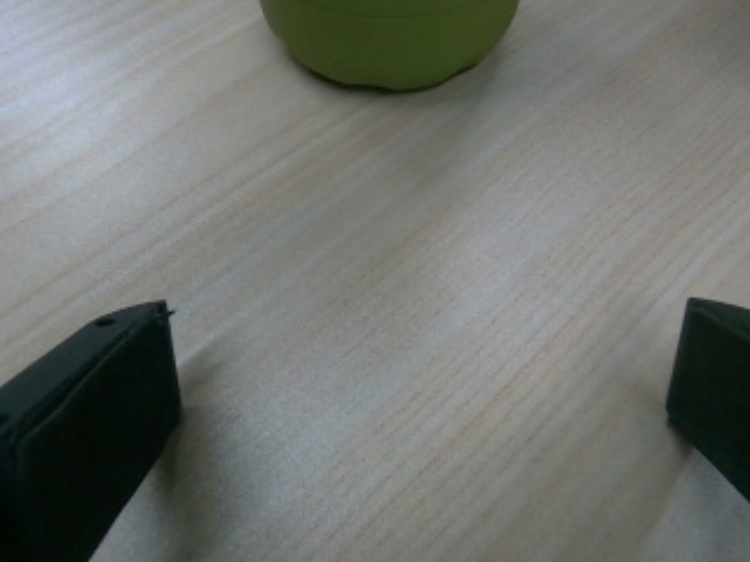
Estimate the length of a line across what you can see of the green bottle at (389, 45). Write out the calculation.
True span ≈ 5.2 cm
Edges: (287, 45), (493, 45)
Apparent span = 493 - 287 = 206 px
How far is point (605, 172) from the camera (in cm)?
12.3
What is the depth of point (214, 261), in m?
0.111
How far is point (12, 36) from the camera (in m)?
0.143
